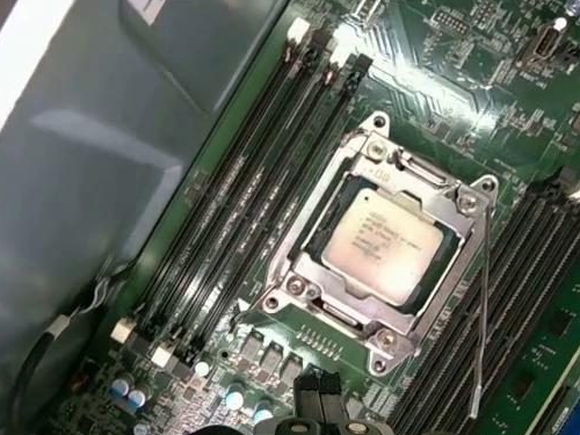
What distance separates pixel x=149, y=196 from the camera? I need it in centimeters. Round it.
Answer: 19 cm
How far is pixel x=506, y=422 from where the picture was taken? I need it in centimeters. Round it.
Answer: 19 cm
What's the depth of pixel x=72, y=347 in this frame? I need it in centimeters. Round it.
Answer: 19 cm
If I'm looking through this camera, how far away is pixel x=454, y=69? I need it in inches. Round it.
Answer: 8 in
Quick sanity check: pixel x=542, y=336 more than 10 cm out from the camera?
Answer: Yes
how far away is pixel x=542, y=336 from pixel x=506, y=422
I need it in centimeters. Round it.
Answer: 4 cm
